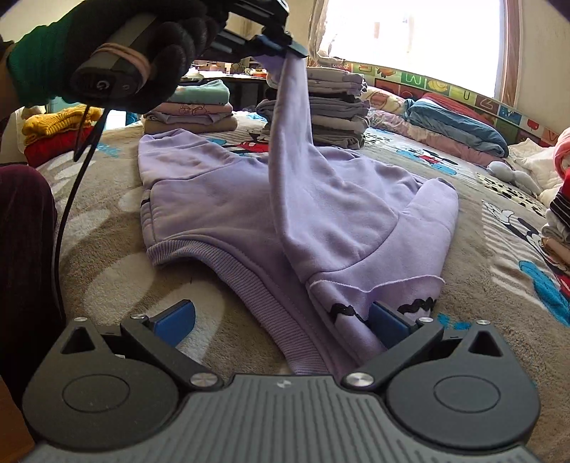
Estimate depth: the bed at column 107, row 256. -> Somewhere near 18.4cm.
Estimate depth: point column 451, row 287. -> Somewhere near 18.5cm.
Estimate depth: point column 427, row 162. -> Somewhere near 63.7cm.
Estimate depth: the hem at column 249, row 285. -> Somewhere near 16.2cm.
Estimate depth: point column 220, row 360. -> Somewhere near 12.6cm.
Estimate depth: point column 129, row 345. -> Somewhere near 7.4cm.
